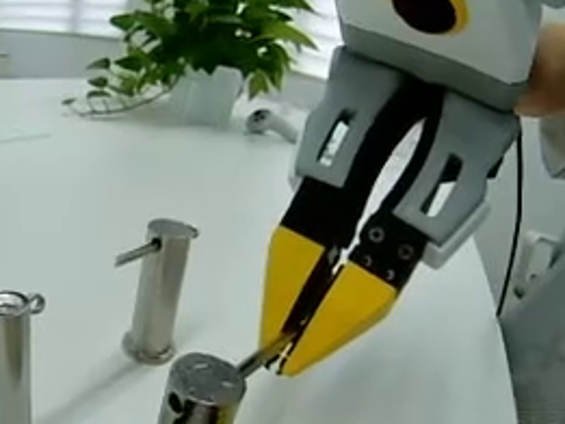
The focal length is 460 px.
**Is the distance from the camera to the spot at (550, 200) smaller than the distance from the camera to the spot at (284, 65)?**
No

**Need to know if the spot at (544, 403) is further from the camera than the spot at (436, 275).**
No

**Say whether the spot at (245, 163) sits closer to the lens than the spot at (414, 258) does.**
No

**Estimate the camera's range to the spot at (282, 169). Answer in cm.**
Around 69.4 cm

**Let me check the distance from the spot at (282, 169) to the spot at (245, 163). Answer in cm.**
Around 6.0 cm

